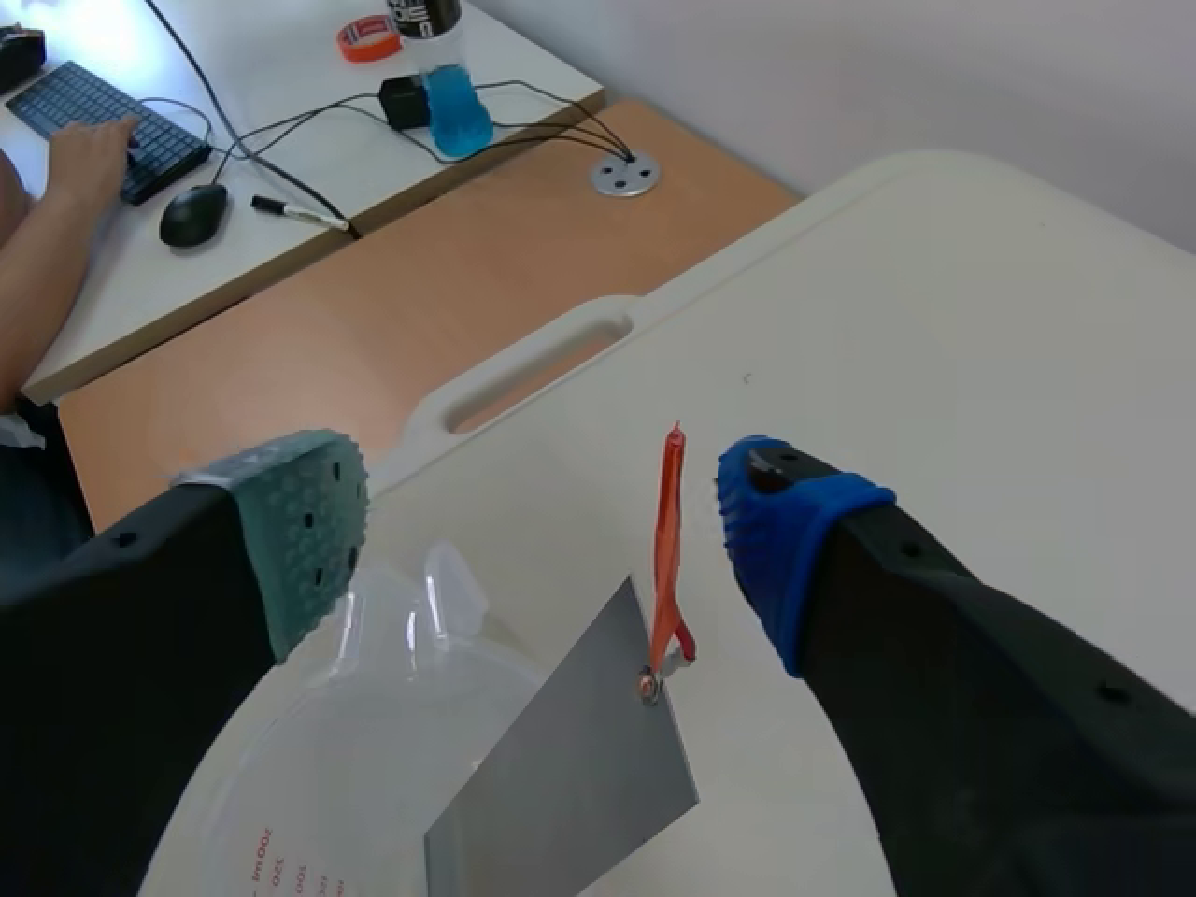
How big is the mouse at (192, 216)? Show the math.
True span ~ 6.4 cm
Edge pixels: (161, 216), (223, 216)
Apparent span = 223 - 161 = 62 px
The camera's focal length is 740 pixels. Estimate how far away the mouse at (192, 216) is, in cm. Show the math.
Distance from the camera = focal length * true span / apparent span = 740 * 6.4 / 62 = 76.4 cm
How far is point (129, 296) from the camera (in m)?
0.756
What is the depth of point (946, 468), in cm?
29.4
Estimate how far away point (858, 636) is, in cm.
10.2
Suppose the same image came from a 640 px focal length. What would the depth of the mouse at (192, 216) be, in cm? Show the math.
Distance from the camera = focal length * true span / apparent span = 640 * 6.4 / 62 = 66.1 cm
